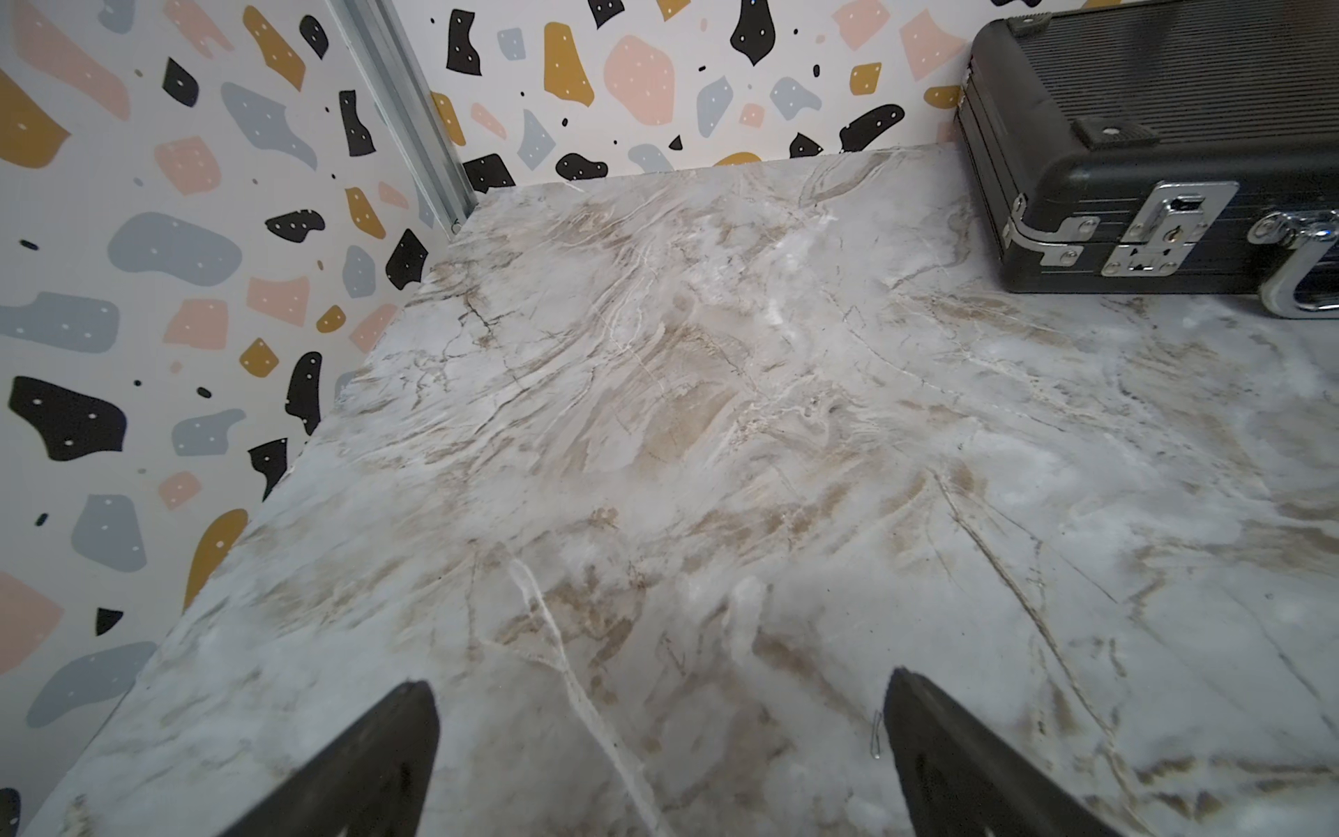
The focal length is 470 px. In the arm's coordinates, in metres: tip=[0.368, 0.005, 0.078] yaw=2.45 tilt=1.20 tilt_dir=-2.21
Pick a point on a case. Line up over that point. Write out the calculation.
Case: at (1151, 120)
Going straight down, the gripper lands at: (695, 761)
Offset right in the picture ≈ 0.221 m
Offset up in the picture ≈ 0.211 m
Picture right, in the arm's axes = (cos(yaw), sin(yaw)) = (cos(2.45), sin(2.45)) = (-0.770, 0.638)
Picture up, in the arm's axes = (-sin(yaw), cos(yaw)) = (-0.638, -0.770)
Move = offset right * picture right + offset up * picture up = 0.221 * (-0.770, 0.638) + 0.211 * (-0.638, -0.770) = (-0.305, -0.021) m
New position = tip + move = (0.368, 0.005) + (-0.305, -0.021) = (0.063, -0.016) m
Length of the move = sqrt((-0.305)^2 + (-0.021)^2) = 0.306 m
Lined up before moving (within 0.02 m)? 0.306 >= 0.02, so no
